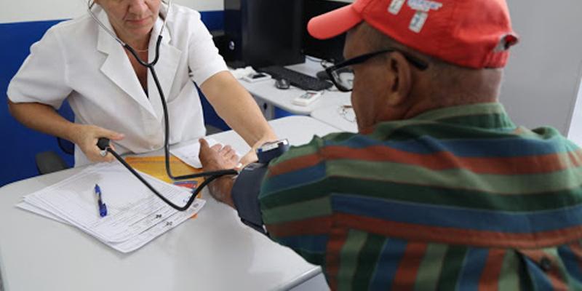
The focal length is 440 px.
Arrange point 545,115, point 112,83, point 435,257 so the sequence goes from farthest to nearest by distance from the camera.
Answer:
point 545,115 → point 112,83 → point 435,257

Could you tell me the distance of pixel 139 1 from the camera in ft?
3.82

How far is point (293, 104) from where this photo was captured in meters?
1.94

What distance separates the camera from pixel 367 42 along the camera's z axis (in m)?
0.60

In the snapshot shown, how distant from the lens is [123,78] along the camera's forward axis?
4.17 feet

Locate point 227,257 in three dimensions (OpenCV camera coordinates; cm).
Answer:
(-12, 22, 85)

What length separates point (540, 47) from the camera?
79.3 inches

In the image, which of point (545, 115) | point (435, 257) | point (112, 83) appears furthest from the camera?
point (545, 115)

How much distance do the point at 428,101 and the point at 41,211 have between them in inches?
34.1

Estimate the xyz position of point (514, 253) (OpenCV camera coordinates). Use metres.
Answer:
(0.26, 0.12, 0.51)

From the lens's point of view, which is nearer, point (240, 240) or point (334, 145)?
point (334, 145)

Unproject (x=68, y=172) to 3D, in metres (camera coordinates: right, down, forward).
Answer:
(-0.59, 0.07, 1.17)

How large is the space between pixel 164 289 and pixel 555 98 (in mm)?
1944

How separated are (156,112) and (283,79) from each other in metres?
1.00

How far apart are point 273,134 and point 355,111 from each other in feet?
2.04

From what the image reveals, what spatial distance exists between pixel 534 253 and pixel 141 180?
819 millimetres

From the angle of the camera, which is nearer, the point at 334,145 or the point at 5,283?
the point at 334,145

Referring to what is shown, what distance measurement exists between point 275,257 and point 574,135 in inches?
70.5

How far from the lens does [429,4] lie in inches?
21.9

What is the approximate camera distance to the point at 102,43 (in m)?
1.26

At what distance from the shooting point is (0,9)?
1.99 metres

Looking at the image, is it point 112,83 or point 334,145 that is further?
point 112,83

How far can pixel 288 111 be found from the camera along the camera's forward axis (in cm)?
193
